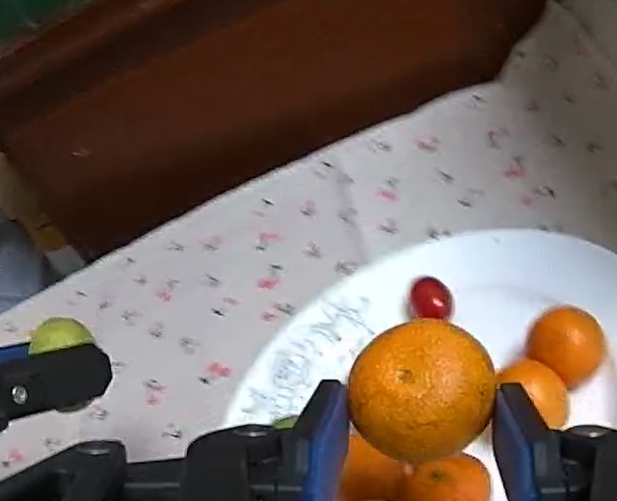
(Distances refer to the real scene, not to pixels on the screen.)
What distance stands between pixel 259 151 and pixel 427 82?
13.1cm

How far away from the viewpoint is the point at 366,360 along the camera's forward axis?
0.144 metres

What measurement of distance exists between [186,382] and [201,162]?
7.69 inches

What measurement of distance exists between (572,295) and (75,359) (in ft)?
0.662

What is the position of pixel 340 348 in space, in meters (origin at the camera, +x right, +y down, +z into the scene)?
(0.015, 0.046, 0.340)

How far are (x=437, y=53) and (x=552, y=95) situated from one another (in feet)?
0.289

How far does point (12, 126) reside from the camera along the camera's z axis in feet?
1.688

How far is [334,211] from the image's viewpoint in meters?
0.431

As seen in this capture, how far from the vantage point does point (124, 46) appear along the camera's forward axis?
1.525ft

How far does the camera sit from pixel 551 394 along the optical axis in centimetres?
23.8

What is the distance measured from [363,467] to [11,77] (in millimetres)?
375

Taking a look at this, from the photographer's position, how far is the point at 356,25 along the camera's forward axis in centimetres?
44.7

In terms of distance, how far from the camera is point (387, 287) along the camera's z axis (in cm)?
35.0

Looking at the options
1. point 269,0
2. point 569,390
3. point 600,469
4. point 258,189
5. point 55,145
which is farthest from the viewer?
point 55,145

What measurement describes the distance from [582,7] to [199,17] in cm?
24.1

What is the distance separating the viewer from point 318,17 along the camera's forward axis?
44.5 centimetres

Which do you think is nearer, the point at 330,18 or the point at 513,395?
the point at 513,395

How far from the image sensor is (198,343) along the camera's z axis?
0.402m

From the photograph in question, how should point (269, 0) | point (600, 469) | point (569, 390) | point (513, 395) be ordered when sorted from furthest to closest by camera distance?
point (269, 0)
point (569, 390)
point (513, 395)
point (600, 469)

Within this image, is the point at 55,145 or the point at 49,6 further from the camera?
the point at 55,145

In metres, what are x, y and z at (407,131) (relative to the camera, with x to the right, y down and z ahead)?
(0.062, -0.076, 0.452)

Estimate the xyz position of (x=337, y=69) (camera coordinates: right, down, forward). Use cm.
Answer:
(1.8, -12.0, 47.0)

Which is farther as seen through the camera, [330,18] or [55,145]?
[55,145]
